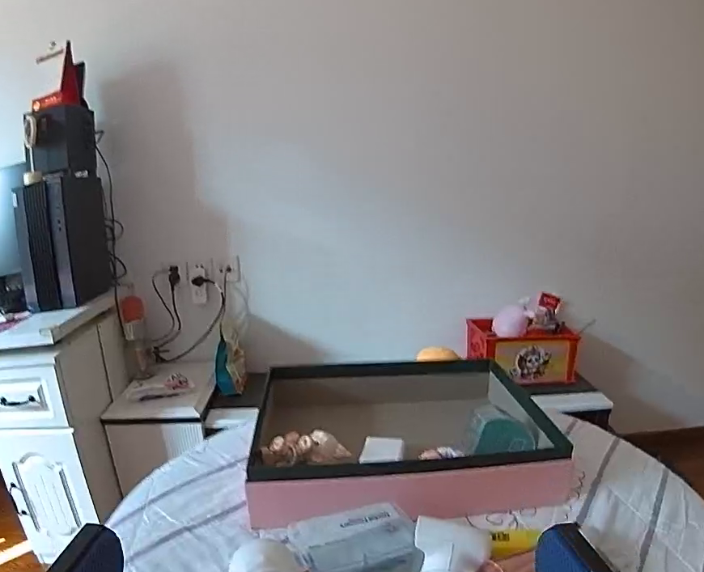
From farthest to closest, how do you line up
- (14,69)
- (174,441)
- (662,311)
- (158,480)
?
(662,311) > (14,69) > (174,441) > (158,480)

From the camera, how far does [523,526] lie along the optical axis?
355 millimetres

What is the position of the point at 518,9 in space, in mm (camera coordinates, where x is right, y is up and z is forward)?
(564, 971, 1453)

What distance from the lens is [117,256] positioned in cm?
149.1

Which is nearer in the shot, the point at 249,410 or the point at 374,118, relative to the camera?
the point at 249,410

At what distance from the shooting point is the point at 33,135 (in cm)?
112.0

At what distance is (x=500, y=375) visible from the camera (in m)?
0.56

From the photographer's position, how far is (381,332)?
5.213 ft

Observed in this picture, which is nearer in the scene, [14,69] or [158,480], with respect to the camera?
[158,480]

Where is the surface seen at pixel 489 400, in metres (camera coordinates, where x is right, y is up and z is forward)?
(0.174, -0.139, 0.595)

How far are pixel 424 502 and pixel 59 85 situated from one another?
1.39 meters

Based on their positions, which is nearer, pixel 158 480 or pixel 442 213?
pixel 158 480

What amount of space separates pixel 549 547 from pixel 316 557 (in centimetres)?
24.3

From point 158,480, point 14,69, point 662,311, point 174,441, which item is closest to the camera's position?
point 158,480

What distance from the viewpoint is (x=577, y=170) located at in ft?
5.08

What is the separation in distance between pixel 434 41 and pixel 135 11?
37.97 inches

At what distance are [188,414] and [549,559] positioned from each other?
122.9cm

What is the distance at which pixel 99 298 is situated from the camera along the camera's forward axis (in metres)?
1.31

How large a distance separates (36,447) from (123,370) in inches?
15.15

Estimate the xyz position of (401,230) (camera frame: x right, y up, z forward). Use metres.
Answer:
(0.154, 0.176, 1.545)

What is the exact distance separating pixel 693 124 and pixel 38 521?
102.57 inches

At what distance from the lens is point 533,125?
4.985 feet

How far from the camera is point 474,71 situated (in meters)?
1.48
